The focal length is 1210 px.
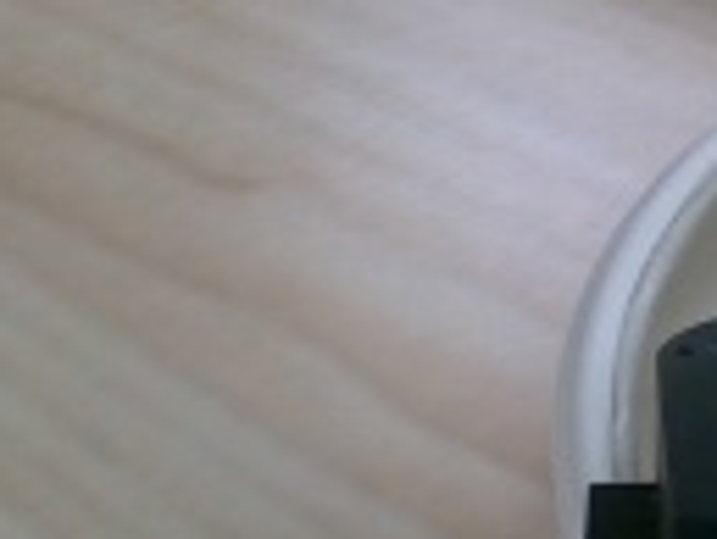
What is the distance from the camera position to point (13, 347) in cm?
19.3

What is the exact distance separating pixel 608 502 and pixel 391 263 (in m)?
0.086

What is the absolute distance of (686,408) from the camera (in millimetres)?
91

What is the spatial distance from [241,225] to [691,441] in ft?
0.354

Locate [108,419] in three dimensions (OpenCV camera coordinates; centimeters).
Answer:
(-3.4, 2.2, 18.4)

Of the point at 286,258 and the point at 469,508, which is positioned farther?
the point at 286,258

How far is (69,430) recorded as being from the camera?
0.186 metres

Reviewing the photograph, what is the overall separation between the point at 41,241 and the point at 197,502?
0.048m

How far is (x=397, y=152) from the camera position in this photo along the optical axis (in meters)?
0.178

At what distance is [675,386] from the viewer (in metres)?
0.095

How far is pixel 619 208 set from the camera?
163 millimetres

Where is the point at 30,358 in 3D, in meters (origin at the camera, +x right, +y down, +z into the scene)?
(-0.046, 0.013, 0.192)

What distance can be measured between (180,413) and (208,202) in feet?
0.102

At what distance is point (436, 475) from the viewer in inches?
6.40

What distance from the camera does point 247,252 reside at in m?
0.183

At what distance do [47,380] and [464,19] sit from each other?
3.15 inches

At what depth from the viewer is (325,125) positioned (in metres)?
0.184

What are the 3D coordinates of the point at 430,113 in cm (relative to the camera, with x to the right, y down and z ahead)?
(1.1, -2.2, 17.8)

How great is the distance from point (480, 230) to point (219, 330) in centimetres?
4.0
